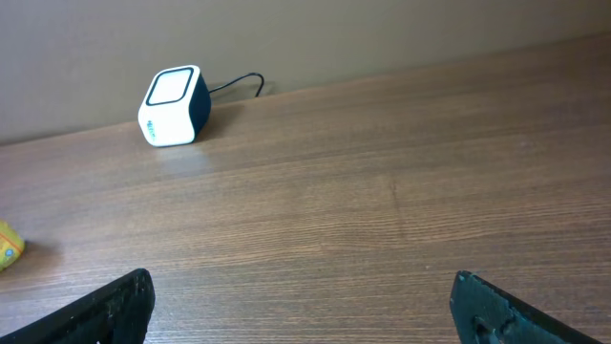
Operator: How much is the width of the white barcode scanner?
Options: 16.7 cm | 24.8 cm | 7.6 cm | 11.3 cm
Robot: 11.3 cm
